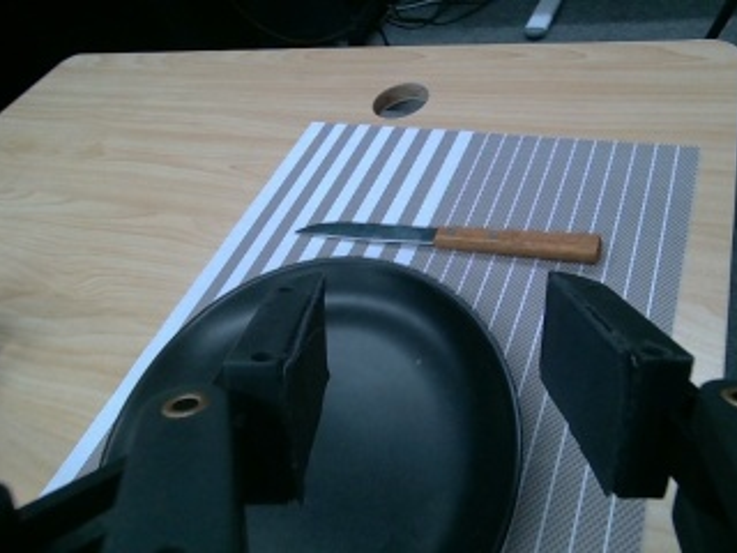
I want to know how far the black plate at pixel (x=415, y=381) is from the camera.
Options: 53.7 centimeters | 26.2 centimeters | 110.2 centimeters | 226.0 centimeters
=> 26.2 centimeters
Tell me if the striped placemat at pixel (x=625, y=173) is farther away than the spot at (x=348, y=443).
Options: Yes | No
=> Yes
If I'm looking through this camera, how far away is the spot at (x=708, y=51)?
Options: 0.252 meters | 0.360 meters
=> 0.360 meters
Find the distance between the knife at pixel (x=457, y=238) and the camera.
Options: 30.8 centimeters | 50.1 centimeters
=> 30.8 centimeters
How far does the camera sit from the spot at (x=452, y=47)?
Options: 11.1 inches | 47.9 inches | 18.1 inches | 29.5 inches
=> 18.1 inches
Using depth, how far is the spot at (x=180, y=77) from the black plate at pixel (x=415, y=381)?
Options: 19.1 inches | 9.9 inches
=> 19.1 inches
